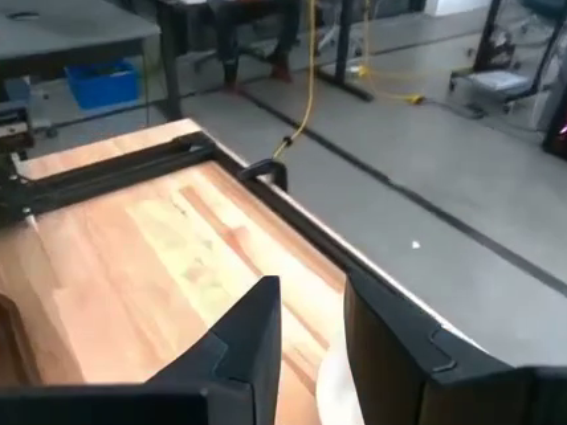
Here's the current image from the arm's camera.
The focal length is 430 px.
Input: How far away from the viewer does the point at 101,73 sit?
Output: Around 2.90 m.
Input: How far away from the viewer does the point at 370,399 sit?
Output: Around 0.08 m.
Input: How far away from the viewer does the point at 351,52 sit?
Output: Around 4.08 m.
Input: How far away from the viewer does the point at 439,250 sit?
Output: Around 1.91 m.
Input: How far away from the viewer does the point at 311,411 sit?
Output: Around 0.41 m.
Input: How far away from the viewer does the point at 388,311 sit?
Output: Around 0.08 m.
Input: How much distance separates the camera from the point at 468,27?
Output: It's roughly 4.91 m from the lens.
